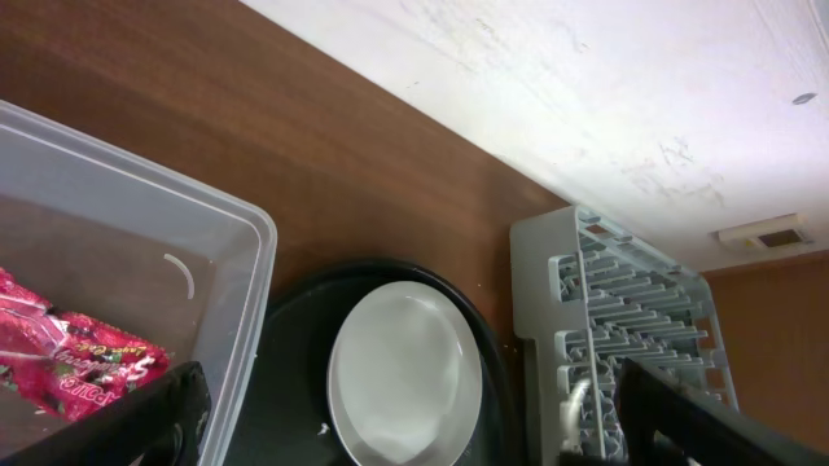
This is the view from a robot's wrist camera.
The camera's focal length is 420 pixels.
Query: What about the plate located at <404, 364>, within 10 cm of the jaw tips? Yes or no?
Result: no
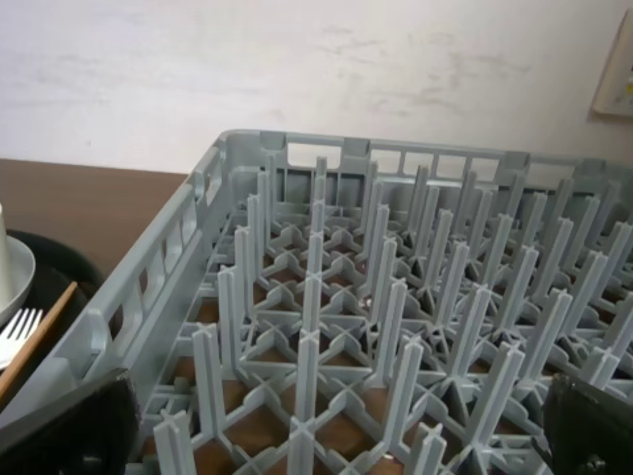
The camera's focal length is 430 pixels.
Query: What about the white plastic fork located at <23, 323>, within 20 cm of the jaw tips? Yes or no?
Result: no
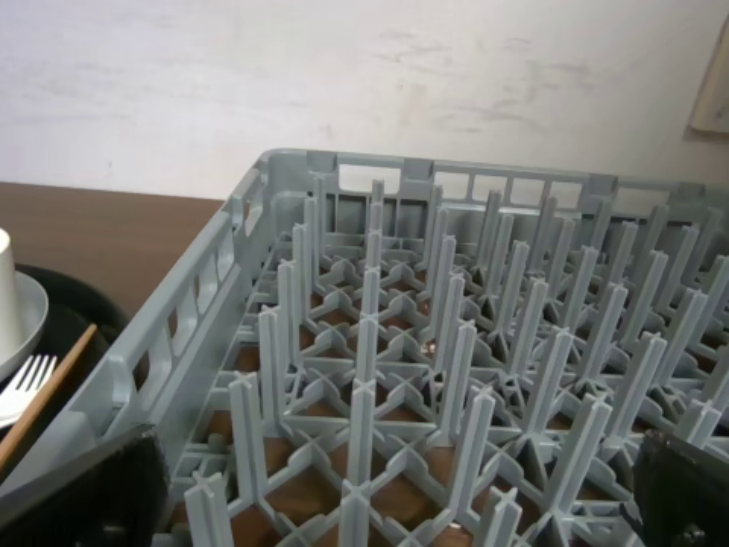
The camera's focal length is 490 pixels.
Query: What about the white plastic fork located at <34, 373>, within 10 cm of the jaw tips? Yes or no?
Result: no
